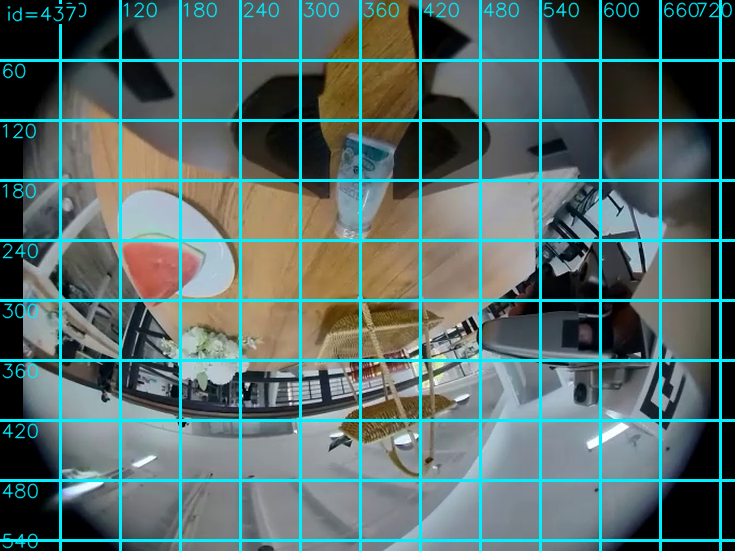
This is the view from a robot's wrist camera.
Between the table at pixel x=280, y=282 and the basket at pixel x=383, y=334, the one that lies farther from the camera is the basket.
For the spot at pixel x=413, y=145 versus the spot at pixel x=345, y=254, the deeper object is the spot at pixel x=345, y=254.
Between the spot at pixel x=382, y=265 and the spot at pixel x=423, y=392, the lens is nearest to the spot at pixel x=382, y=265.
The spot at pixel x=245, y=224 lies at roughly 13 cm from the camera.
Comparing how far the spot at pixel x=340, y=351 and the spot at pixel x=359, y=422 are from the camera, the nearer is the spot at pixel x=359, y=422.
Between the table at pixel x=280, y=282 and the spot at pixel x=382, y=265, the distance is 14 cm.
